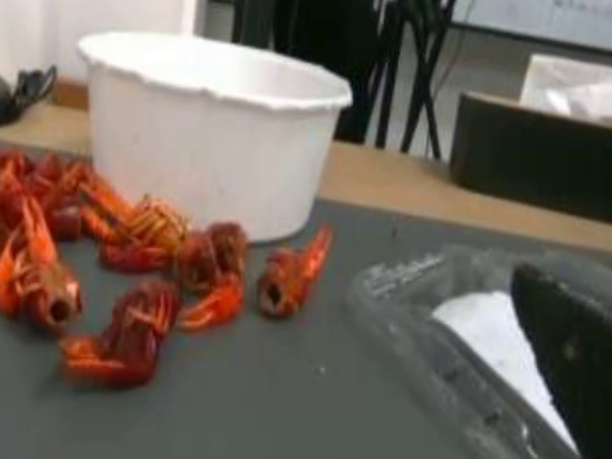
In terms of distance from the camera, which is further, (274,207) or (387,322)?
(274,207)

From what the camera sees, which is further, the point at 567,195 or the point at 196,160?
the point at 567,195

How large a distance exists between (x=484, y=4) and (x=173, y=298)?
2.441 meters

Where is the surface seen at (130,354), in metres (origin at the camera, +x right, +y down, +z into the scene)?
(-0.090, 0.048, 0.328)

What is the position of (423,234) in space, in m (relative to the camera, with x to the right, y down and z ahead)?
(0.099, 0.004, 0.622)

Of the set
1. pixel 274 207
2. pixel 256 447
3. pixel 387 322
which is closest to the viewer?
pixel 256 447

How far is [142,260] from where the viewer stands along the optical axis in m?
0.429

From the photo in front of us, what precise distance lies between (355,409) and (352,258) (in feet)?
0.611

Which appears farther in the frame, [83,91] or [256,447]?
[83,91]

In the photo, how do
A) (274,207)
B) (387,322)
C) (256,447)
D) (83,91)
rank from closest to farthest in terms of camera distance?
(256,447), (387,322), (274,207), (83,91)

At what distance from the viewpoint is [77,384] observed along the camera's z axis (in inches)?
12.37

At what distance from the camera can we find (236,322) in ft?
1.331

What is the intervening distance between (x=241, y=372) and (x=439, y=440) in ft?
0.340

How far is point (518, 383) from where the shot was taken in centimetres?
38.6

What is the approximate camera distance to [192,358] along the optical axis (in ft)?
1.178

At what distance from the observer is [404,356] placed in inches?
16.30

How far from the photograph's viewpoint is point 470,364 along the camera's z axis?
1.315 feet

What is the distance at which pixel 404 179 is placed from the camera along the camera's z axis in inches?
30.92

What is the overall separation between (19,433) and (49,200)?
0.594 feet

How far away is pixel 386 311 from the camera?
443 millimetres

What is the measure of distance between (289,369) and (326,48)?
7.861 ft

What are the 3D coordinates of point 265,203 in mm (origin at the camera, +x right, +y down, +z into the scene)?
(-33, -14, 498)

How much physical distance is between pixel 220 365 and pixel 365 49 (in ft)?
7.900
